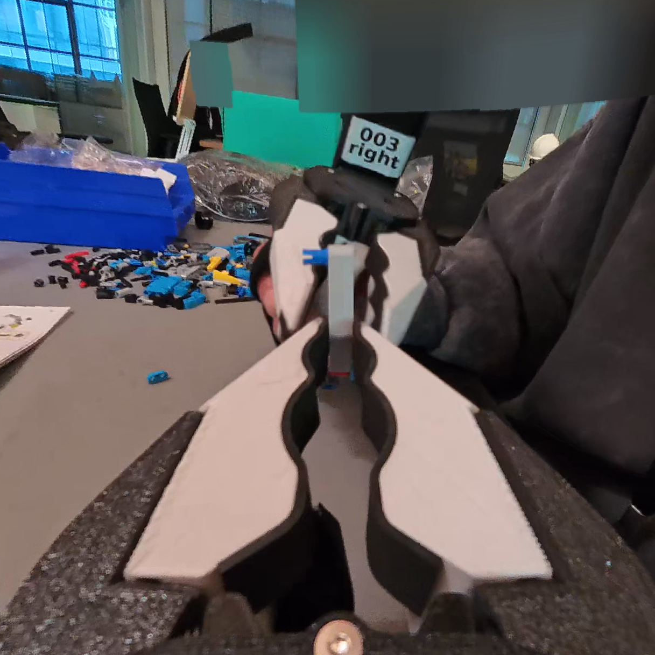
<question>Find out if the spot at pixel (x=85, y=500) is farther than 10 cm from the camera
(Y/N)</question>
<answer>Y</answer>
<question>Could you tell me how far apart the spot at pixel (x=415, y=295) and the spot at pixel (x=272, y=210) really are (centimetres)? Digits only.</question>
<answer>8.5</answer>
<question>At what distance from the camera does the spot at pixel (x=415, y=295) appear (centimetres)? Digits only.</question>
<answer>20.5</answer>
